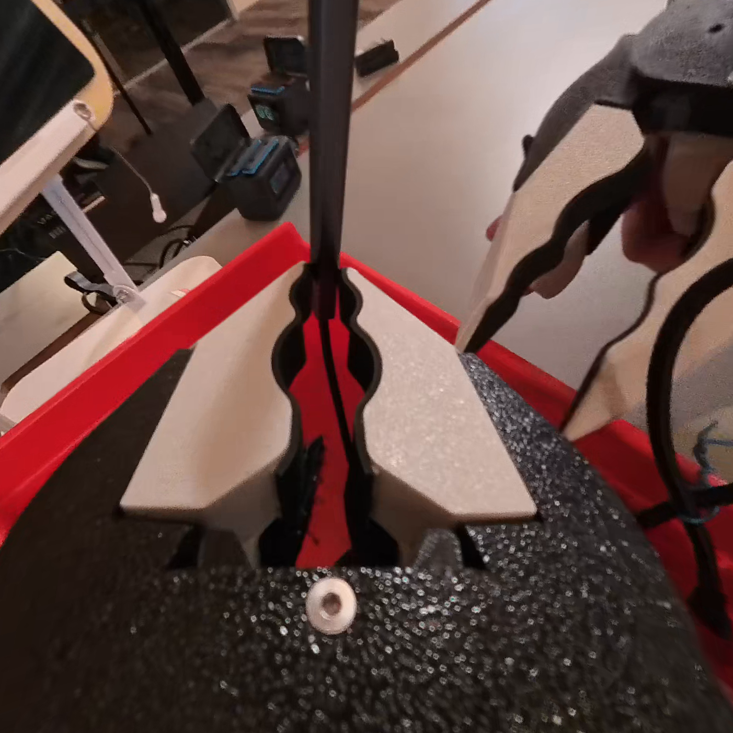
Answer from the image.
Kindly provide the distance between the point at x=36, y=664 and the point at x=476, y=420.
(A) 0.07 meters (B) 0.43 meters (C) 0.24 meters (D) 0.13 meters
(A) 0.07 meters
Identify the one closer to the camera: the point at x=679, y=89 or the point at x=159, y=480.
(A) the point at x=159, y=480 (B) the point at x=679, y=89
(A) the point at x=159, y=480
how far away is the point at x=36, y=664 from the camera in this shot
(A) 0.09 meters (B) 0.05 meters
(B) 0.05 meters
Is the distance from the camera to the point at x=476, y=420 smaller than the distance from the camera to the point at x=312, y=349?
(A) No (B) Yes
(B) Yes
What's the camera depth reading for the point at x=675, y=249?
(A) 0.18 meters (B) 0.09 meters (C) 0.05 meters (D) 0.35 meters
(A) 0.18 meters
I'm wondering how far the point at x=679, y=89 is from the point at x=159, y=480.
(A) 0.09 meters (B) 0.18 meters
(B) 0.18 meters
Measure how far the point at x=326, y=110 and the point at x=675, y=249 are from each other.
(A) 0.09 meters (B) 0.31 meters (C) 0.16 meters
(C) 0.16 meters
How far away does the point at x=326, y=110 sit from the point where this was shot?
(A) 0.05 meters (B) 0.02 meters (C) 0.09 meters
(C) 0.09 meters
